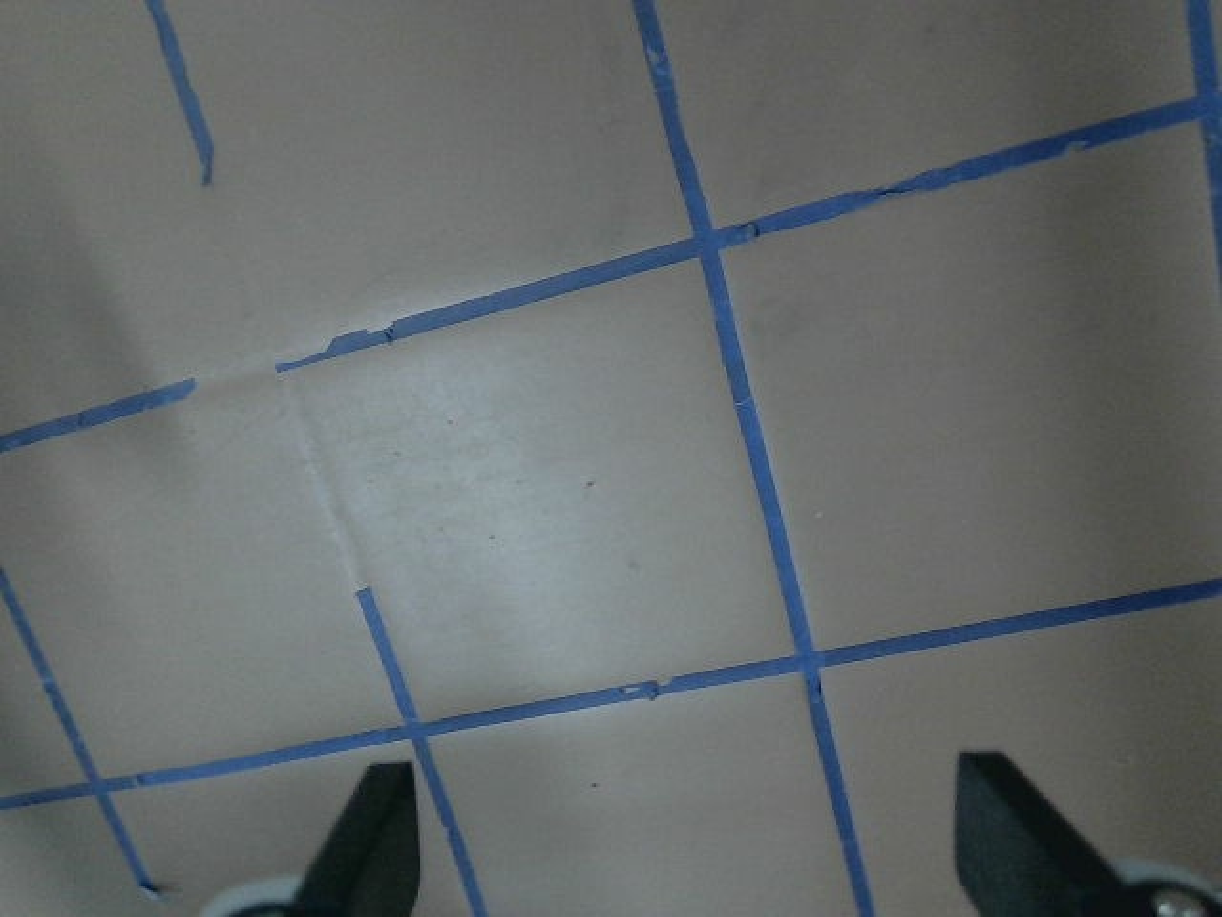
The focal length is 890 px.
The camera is 46.7 centimeters above the work surface.
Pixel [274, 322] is 0.0 centimeters above the work surface.
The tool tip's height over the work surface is 32.8 centimeters.
